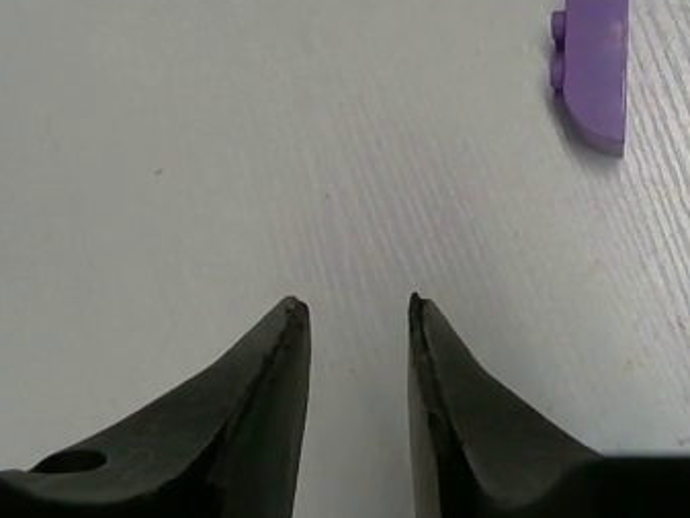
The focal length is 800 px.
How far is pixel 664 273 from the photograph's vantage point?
0.264 meters

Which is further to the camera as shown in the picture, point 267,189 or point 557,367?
point 267,189

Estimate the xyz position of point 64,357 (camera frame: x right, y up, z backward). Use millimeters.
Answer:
(-114, -40, -336)

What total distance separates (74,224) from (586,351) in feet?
0.688

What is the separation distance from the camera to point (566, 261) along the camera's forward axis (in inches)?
10.79

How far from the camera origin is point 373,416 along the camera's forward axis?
11.56 inches

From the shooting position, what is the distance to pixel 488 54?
0.934 ft

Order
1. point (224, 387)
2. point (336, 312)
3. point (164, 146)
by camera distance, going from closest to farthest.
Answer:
1. point (224, 387)
2. point (336, 312)
3. point (164, 146)

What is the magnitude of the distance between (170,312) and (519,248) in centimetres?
13.8

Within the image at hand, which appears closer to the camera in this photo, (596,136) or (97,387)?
(596,136)

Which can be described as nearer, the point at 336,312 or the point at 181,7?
the point at 336,312

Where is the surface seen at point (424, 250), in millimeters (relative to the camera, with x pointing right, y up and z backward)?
(29, 3, -290)

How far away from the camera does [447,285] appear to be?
0.287 m

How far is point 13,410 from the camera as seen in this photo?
1.124ft

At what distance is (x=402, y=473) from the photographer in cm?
29.0

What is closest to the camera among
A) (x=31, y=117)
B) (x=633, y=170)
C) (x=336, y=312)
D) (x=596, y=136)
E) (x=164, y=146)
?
(x=596, y=136)

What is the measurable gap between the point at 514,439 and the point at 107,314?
0.889 ft

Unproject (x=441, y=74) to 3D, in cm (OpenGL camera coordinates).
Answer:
(3.5, 6.7, -29.0)

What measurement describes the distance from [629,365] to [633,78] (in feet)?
0.322

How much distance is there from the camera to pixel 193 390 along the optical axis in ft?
0.331

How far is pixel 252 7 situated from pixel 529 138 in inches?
4.77

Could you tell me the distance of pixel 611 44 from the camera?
0.790 ft
